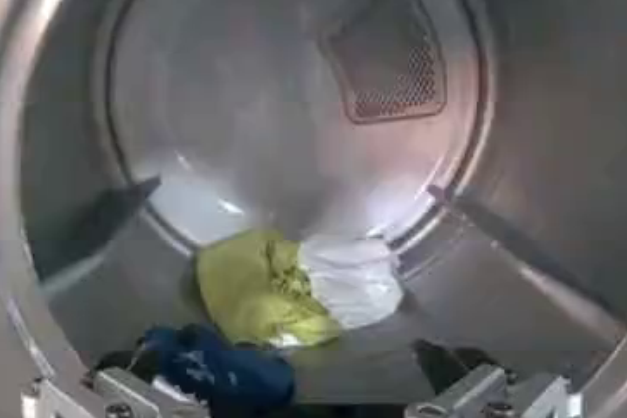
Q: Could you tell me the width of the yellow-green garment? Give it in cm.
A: 1.5 cm
